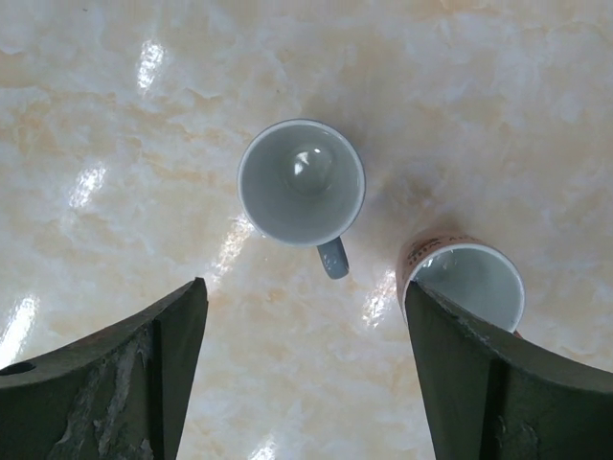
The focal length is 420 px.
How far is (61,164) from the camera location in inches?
12.62

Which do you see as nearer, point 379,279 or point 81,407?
point 81,407

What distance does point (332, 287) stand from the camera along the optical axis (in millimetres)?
325

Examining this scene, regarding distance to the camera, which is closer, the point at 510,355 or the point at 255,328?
the point at 510,355

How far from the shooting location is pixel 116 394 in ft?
0.26

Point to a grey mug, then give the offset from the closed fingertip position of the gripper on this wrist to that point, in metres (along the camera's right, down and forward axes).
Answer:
(301, 182), offset (-0.004, -0.056, 0.157)

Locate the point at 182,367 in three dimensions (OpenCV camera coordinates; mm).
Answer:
(-36, 40, 121)

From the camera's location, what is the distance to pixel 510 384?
71 millimetres

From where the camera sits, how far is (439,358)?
110mm

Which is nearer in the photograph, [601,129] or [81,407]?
[81,407]

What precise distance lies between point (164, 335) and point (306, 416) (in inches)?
11.04

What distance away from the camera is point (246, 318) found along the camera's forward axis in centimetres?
33.6

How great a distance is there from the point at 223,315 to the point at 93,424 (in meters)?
0.27

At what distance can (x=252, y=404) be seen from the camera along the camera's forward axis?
1.156ft

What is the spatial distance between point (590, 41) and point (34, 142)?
0.41 m

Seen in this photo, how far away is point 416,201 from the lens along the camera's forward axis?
0.30 metres

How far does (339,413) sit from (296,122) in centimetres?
25.2

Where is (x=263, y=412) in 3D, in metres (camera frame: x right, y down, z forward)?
(-0.036, 0.156, 0.353)
